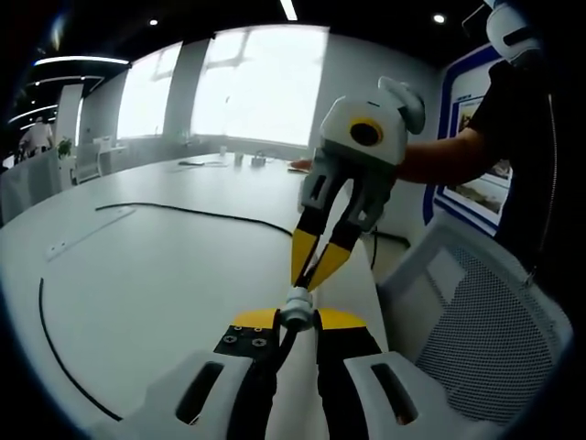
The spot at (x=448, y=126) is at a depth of 145 cm.
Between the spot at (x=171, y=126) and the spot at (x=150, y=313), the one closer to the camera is the spot at (x=150, y=313).
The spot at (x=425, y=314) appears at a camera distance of 19 cm.
